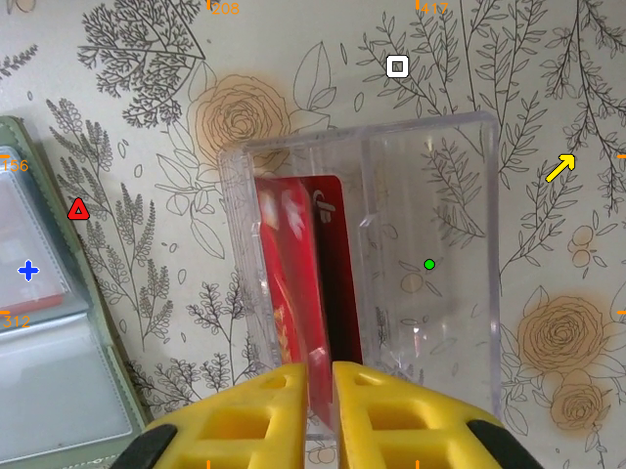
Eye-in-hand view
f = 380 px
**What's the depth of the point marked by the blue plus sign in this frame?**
~15 centimetres

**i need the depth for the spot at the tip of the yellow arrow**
~16 centimetres

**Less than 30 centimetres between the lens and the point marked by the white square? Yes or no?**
yes

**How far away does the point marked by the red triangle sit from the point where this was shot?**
~16 centimetres

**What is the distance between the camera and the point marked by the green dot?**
~17 centimetres

